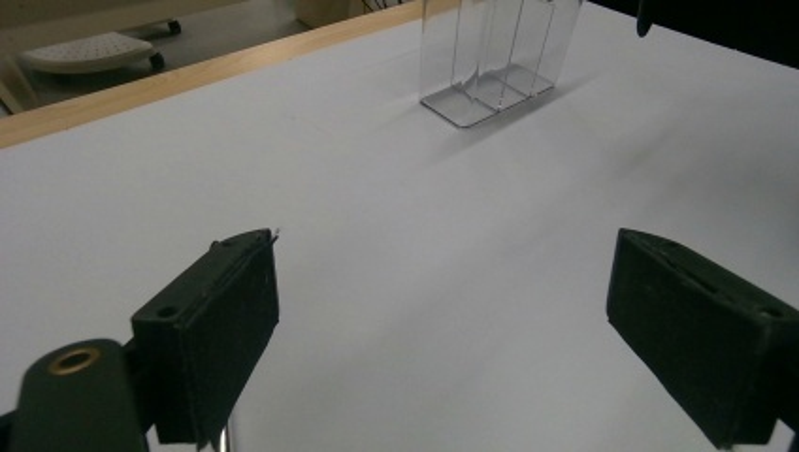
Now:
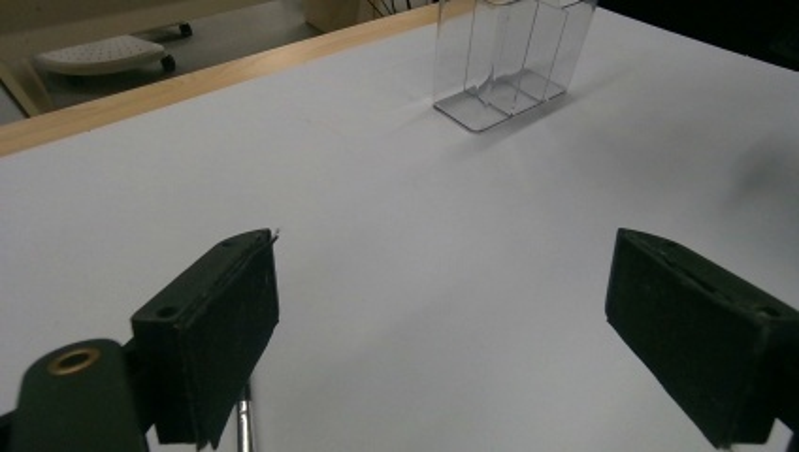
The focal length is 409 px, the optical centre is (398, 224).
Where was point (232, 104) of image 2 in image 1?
[217, 102]
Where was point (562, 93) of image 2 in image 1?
[551, 87]
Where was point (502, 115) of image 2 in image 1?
[489, 111]
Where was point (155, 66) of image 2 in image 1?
[143, 64]
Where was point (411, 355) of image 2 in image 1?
[396, 354]
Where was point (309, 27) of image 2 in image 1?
[300, 23]
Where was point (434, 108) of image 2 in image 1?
[421, 104]
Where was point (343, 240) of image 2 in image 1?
[328, 238]
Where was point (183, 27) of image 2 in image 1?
[172, 24]
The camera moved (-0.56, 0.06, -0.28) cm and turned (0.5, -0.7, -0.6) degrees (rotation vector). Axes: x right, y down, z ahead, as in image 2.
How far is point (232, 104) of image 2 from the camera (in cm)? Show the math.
Match in image 1: (217, 102)
Lens distortion: small
Without the rotation = (217, 102) rotated by (-0.5, 0.7, 0.6) degrees = (225, 105)
Parallax in x = 225 − 232 = -7 px, too small to triangulate
Depth ≈ 36.4 cm
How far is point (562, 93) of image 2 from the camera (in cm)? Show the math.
Match in image 1: (551, 87)
Lens distortion: small
Without the rotation = (551, 87) rotated by (-0.5, 0.7, 0.6) degrees = (558, 92)
Parallax in x = 558 − 562 = -4 px, too small to triangulate
Depth ≈ 38.4 cm
